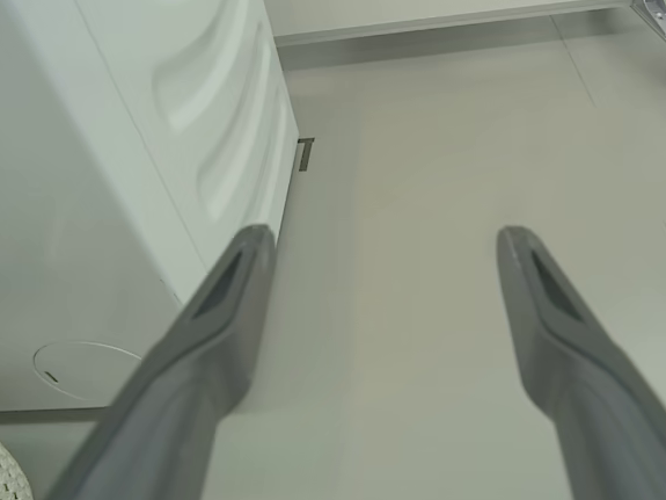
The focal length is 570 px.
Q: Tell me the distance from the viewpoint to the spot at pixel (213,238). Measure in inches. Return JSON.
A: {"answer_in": 20.6}
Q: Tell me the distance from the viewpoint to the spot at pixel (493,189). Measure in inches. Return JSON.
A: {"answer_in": 30.5}
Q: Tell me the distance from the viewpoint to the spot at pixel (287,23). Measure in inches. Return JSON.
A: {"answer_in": 42.7}
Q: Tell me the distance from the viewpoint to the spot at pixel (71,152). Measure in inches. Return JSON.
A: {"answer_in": 14.0}
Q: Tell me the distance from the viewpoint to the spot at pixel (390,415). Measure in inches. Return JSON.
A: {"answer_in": 21.8}
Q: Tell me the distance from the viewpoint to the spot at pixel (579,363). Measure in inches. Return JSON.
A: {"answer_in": 3.2}
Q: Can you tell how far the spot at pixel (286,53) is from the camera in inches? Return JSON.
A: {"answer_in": 50.5}
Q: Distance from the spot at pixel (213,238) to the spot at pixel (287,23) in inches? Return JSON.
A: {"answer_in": 27.7}
